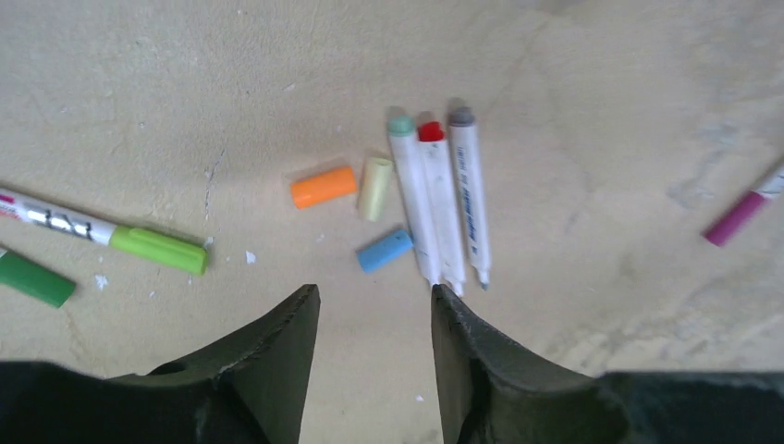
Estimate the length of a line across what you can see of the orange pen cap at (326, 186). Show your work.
Physical span: about 3.0 cm
Edges: (292, 197), (353, 178)
Span in the image = sqrt((353 - 292)^2 + (197 - 178)^2) = 64 px
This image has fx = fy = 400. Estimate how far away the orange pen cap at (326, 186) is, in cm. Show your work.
Depth = focal length * physical span / span in the image = 400 * 3.0 / 64 = 18.8 cm
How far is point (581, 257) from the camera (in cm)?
25.8
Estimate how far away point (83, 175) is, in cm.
17.0
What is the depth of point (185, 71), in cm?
16.1
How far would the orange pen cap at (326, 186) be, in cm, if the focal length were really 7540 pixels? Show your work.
Depth = focal length * physical span / span in the image = 7540 * 3.0 / 64 = 353.4 cm
